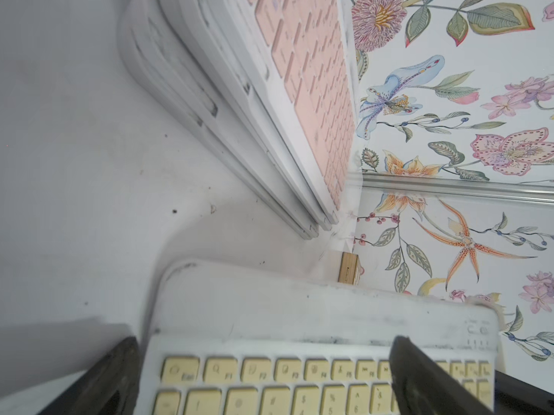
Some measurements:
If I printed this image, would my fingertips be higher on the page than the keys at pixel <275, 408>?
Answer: Yes
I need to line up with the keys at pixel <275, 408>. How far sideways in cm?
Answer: Right by 0.4 centimetres
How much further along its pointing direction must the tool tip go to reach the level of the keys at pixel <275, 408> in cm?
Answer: 0.8 centimetres
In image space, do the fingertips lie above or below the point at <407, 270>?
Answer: Below
